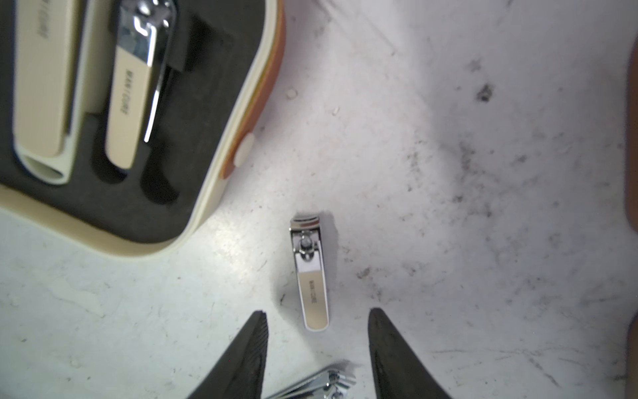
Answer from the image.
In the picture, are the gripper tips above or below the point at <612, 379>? above
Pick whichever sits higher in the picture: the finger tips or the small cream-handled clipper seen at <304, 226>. the small cream-handled clipper seen at <304, 226>
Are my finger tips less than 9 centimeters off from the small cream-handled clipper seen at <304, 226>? yes
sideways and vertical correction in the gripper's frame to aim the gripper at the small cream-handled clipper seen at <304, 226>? left: 0.5 centimeters, up: 3.5 centimeters
